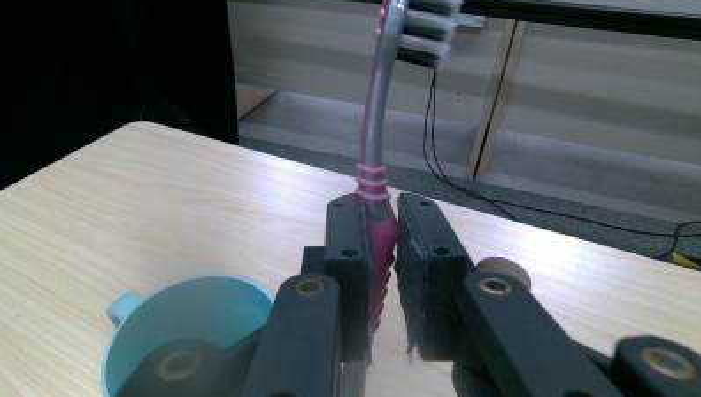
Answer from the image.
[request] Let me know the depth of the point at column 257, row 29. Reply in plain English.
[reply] In this image, the depth of the point at column 257, row 29 is roughly 60.5 inches.
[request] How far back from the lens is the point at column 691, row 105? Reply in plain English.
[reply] The point at column 691, row 105 has a depth from the camera of 47.3 inches.
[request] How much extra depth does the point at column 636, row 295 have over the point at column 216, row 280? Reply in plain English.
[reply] The offset in depth of the point at column 636, row 295 relative to the point at column 216, row 280 is 4.7 inches.
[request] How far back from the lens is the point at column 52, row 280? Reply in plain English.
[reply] The depth at the point at column 52, row 280 is 13.4 inches.
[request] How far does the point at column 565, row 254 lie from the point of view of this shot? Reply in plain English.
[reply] Measured from the camera, the point at column 565, row 254 is 14.9 inches away.
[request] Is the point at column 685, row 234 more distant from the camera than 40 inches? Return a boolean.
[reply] true
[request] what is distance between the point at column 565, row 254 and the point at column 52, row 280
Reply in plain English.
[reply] The distance separating the point at column 565, row 254 and the point at column 52, row 280 is roughly 19.0 inches.
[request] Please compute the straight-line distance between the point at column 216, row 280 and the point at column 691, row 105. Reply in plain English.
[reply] Taking depth into account, the point at column 216, row 280 and the point at column 691, row 105 are 60.3 inches apart.
